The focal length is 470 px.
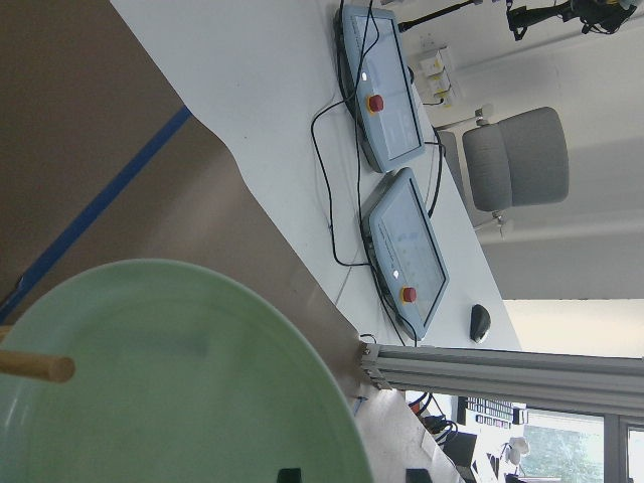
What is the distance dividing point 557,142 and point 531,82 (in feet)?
1.192

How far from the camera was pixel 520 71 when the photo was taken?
219.2cm

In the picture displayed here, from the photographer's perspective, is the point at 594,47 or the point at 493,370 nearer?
the point at 493,370

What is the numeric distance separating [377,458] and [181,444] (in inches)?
19.49

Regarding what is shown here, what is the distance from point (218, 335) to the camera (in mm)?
188

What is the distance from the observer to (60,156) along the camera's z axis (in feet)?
1.035

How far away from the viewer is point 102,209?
1.102 feet

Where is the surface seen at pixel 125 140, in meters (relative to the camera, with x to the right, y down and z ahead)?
(-0.149, -0.078, 0.355)

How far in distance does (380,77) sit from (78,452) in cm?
80.9

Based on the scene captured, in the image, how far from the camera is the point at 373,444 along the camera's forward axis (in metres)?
0.618

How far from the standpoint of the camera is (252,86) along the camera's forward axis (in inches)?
24.54

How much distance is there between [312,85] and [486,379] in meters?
0.498

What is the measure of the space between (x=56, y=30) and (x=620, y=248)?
99.89 inches

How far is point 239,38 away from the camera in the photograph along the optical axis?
0.609 metres

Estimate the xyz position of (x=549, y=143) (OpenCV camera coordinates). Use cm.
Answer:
(100.8, -44.4, 206.5)

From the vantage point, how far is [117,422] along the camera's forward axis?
20.4 centimetres

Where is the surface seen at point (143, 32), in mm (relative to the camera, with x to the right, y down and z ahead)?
(-189, -223, 492)

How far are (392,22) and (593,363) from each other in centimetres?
74.0

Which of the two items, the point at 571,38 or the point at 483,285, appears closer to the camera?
the point at 483,285

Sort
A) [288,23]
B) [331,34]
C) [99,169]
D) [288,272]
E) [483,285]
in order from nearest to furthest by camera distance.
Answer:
[99,169] < [288,272] < [288,23] < [331,34] < [483,285]

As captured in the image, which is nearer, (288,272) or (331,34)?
(288,272)

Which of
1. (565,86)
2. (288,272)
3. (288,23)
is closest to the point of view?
(288,272)

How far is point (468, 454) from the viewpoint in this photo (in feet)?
3.361
